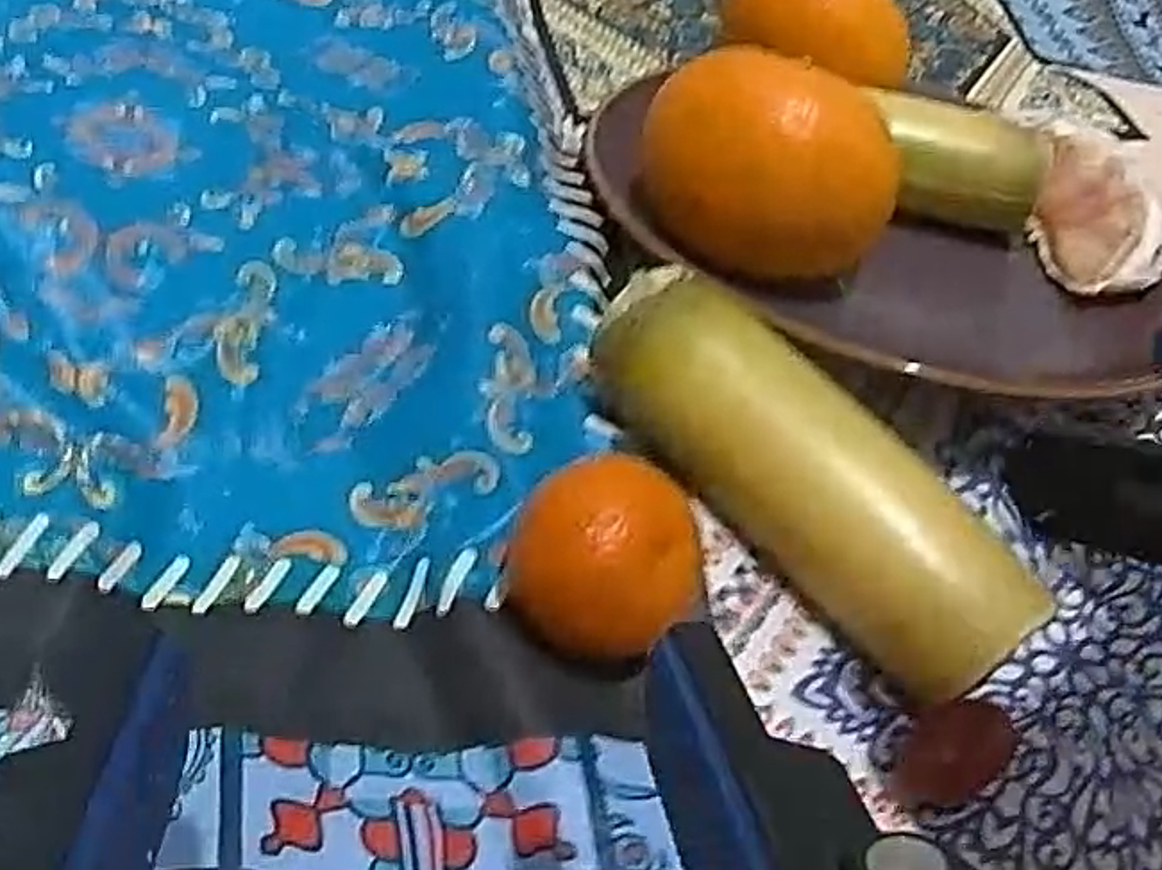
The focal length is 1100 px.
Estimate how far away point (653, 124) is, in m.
0.264
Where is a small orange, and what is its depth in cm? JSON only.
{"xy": [606, 554], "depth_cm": 18.9}
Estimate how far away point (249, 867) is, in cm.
16.4
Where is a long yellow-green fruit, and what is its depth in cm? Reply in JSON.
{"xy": [812, 461], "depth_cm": 20.9}
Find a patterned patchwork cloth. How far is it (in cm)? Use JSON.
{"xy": [97, 222], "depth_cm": 24.6}
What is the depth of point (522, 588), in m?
0.195
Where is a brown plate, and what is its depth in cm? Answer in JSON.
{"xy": [989, 309], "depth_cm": 27.9}
